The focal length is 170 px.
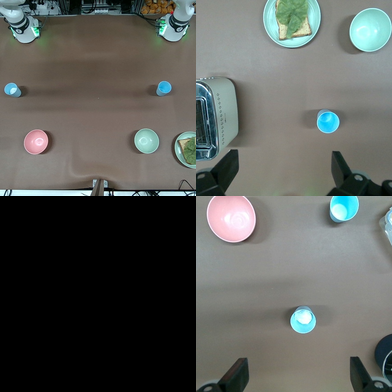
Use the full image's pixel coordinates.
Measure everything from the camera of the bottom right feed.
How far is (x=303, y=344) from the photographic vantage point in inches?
24.63

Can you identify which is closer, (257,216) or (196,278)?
(257,216)

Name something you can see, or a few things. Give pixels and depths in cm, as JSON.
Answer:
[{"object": "paler cup", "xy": [302, 319], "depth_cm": 58.1}]

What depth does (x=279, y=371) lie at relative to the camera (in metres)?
0.654

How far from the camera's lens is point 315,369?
64.3 cm

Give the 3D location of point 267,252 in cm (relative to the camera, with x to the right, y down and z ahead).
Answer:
(-8.2, -13.2, 56.7)

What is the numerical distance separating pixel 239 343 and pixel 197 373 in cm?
20.5

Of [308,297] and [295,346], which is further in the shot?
[295,346]

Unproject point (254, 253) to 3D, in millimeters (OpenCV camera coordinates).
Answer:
(-127, -130, 571)

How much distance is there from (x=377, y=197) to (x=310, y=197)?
204 millimetres

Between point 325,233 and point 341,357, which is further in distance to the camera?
point 341,357

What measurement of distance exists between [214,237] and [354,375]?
585 millimetres

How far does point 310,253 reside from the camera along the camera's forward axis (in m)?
0.557

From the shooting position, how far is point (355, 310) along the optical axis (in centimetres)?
58.5

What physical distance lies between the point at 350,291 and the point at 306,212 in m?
0.291

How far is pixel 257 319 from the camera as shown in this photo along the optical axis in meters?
0.617

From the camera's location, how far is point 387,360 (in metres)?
0.575

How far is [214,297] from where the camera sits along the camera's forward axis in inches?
24.04
